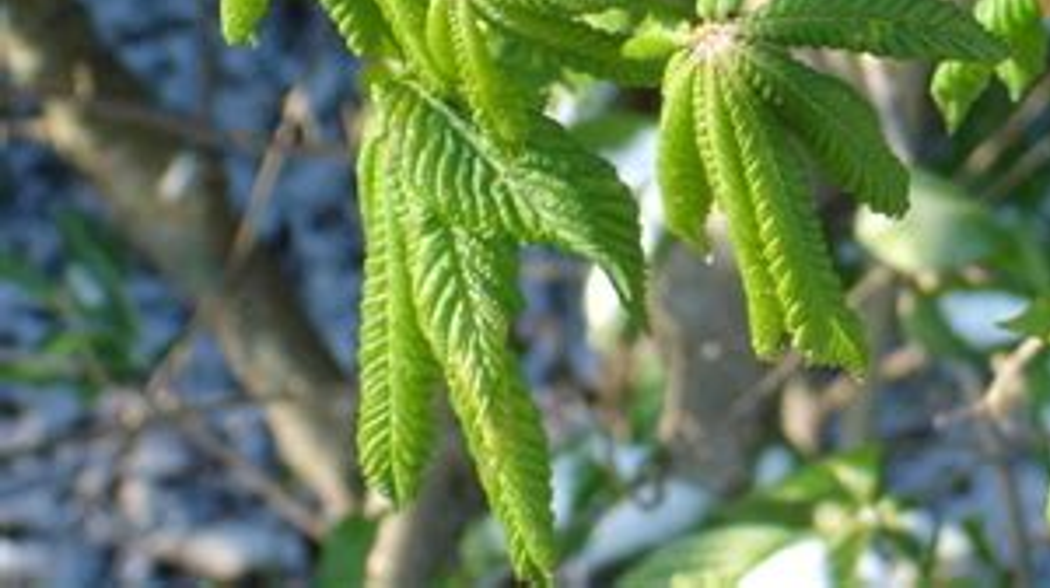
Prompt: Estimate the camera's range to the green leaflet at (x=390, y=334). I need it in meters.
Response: 0.631 m

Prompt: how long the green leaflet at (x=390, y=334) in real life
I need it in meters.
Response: 0.063 m

